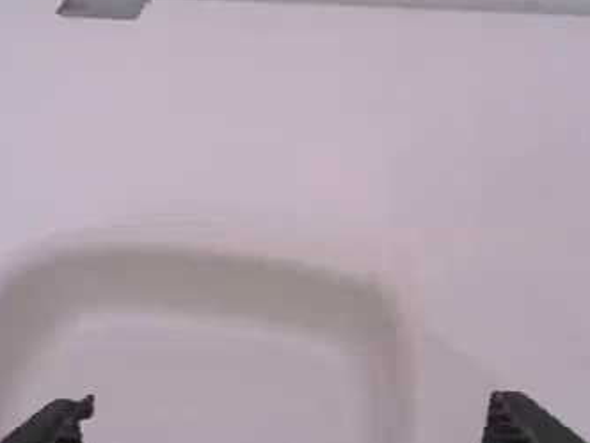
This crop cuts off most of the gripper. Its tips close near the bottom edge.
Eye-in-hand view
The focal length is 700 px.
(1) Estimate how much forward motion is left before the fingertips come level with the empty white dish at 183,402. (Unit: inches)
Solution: 6.2 inches
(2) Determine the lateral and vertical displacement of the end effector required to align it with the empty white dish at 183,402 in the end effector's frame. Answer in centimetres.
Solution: 4.5 centimetres left, then 14.4 centimetres down
